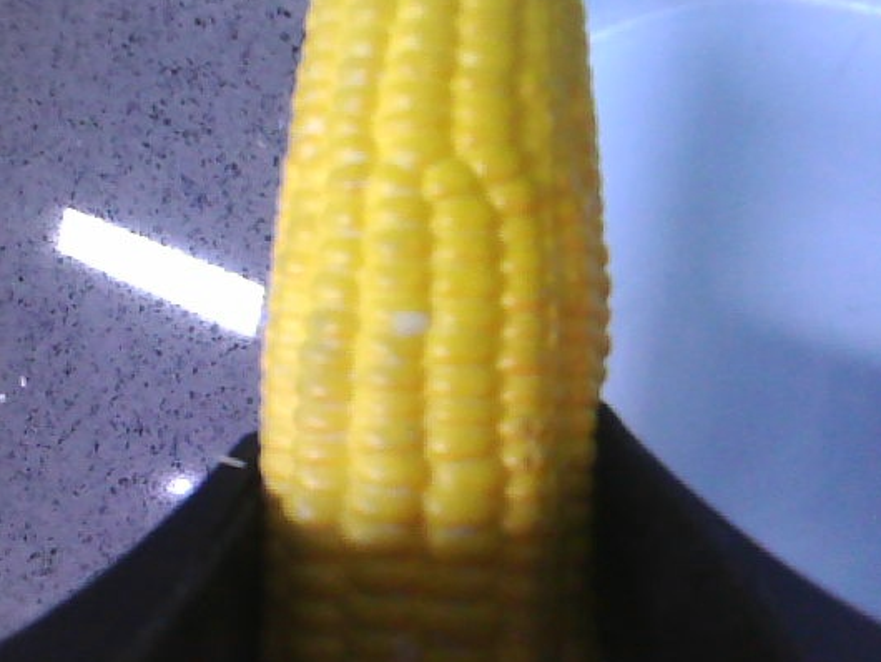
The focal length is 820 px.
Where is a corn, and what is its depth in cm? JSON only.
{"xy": [436, 341], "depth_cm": 8.7}
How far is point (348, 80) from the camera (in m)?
0.10
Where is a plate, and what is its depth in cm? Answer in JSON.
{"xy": [773, 30], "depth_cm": 16.7}
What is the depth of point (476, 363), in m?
0.09
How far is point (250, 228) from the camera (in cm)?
24.0
